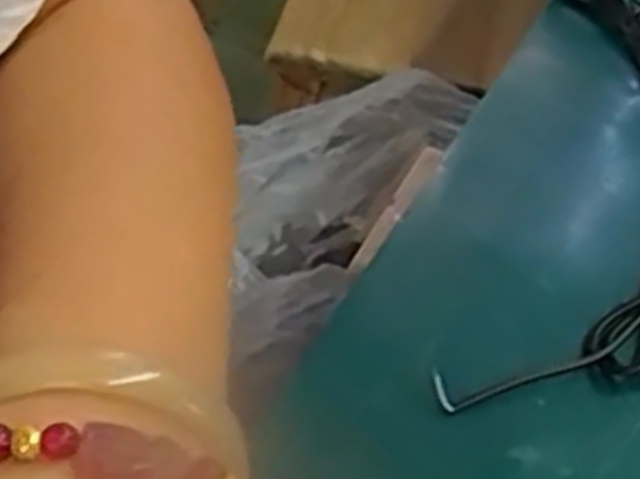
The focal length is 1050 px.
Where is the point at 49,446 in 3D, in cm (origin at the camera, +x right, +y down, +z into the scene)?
(-4.2, 3.2, 16.5)

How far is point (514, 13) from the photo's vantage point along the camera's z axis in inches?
32.31

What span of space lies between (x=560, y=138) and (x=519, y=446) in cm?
16.2

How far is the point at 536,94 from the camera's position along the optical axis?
0.452 metres

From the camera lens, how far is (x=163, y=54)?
0.305 m

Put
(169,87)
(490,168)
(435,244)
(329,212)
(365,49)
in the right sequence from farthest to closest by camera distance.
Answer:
(365,49), (329,212), (490,168), (435,244), (169,87)

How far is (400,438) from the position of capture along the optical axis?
311mm

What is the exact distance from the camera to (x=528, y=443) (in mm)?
312

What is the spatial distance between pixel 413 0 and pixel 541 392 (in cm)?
59.5

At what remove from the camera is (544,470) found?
0.308 m

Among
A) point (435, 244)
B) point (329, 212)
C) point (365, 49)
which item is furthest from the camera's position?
point (365, 49)

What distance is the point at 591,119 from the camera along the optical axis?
0.431 meters

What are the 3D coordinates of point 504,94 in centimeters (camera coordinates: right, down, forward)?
(8.1, -6.4, 45.9)

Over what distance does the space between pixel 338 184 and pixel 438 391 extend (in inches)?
13.00

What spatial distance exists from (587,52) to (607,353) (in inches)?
6.86

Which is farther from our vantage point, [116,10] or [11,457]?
[116,10]

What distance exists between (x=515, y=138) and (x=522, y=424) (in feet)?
0.519

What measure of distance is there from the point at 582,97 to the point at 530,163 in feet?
0.137

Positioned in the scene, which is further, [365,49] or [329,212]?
[365,49]

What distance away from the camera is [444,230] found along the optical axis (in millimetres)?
396

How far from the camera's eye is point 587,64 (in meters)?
0.454

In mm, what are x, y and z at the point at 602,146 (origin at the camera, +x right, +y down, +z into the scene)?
(114, -38, 420)

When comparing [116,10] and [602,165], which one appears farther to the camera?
[602,165]
